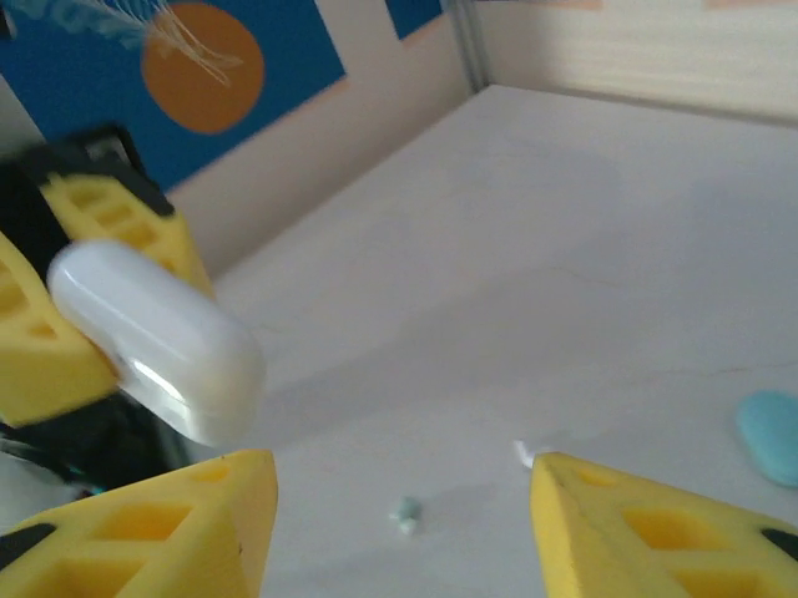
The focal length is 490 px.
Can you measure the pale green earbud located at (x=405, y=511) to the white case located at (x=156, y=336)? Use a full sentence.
The straight-line distance between the pale green earbud located at (x=405, y=511) and the white case located at (x=156, y=336) is 31.9 cm.

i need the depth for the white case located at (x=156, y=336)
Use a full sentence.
The picture puts the white case located at (x=156, y=336) at a depth of 10.7 cm.

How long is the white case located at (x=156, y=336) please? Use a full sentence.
The real-world length of the white case located at (x=156, y=336) comes to approximately 5.9 cm.

